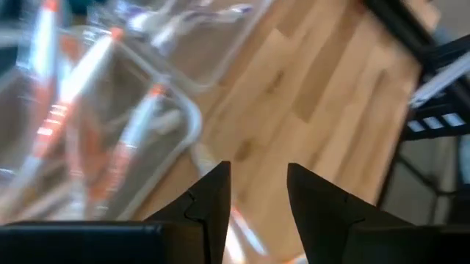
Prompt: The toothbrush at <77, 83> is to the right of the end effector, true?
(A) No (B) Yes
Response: (A) No

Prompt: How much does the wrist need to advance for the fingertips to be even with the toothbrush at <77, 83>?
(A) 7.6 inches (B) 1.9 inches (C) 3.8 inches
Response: (C) 3.8 inches

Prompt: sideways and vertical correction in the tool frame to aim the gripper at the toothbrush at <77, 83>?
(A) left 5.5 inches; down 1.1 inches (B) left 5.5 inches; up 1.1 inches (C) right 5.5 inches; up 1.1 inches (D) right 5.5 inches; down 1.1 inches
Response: (B) left 5.5 inches; up 1.1 inches

